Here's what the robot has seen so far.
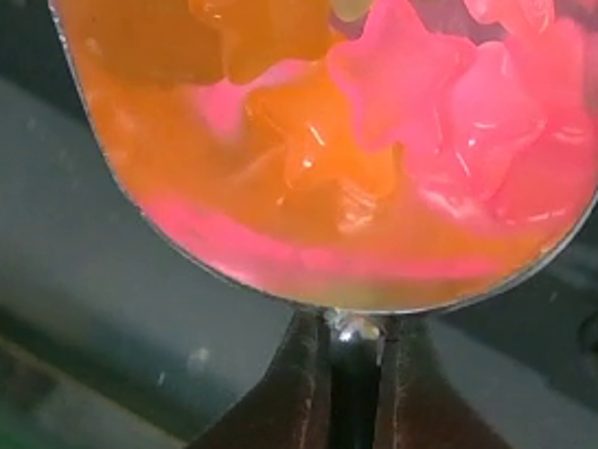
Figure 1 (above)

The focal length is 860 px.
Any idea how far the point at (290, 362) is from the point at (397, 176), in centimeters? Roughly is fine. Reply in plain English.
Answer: approx 3cm
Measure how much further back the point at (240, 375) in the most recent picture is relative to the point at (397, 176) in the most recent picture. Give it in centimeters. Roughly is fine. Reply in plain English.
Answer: The point at (240, 375) in the most recent picture sits 38cm further back.
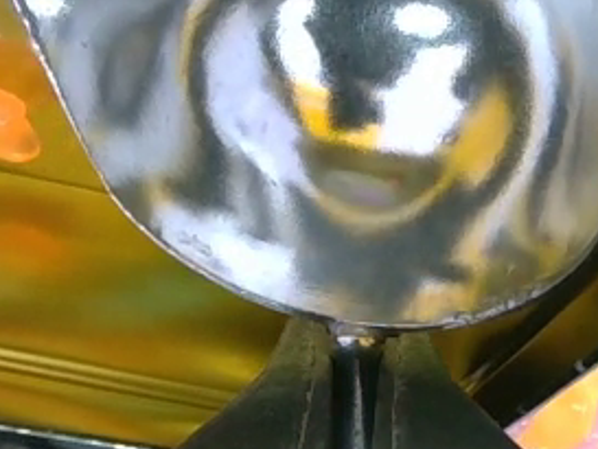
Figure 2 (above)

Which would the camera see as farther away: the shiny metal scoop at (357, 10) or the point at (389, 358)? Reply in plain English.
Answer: The point at (389, 358).
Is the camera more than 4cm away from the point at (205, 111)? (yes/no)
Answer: yes
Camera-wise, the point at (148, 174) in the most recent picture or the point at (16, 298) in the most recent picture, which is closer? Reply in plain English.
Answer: The point at (148, 174) in the most recent picture is the nearer one.
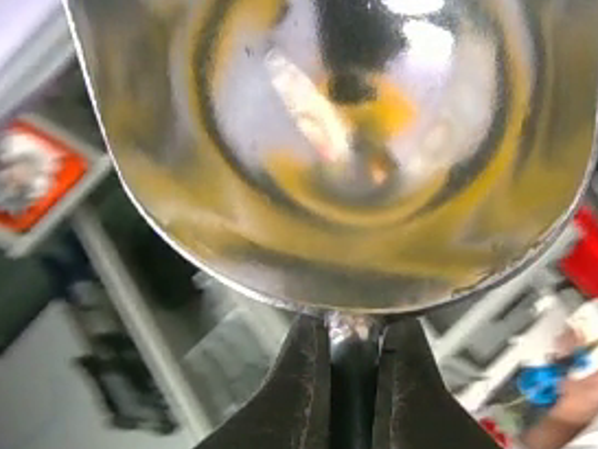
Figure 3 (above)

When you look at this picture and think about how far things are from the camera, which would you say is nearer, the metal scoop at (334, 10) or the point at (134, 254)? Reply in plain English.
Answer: That's the metal scoop at (334, 10).
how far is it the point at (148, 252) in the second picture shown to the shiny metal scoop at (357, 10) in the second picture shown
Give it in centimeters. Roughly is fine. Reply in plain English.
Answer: Straight line: 10cm.
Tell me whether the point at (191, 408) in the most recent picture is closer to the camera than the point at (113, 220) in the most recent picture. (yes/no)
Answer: yes
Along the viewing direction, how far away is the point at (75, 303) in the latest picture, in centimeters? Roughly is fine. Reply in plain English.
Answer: I'd say 289cm.
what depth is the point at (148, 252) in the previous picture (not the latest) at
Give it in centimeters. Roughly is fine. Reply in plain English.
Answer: The camera is 17cm from the point at (148, 252) in the previous picture (not the latest).
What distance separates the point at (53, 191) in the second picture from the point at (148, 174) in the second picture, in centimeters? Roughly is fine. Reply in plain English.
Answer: roughly 9cm
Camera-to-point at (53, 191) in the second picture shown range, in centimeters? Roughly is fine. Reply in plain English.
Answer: 18cm.
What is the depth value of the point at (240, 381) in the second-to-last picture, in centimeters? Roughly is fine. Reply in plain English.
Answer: Close to 16cm.
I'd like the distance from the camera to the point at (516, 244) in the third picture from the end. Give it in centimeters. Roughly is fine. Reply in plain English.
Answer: Around 10cm.
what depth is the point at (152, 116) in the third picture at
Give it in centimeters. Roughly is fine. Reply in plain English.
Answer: Somewhere near 11cm.
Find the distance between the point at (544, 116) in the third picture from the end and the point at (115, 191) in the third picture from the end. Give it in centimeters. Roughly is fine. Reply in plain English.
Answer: approx 34cm
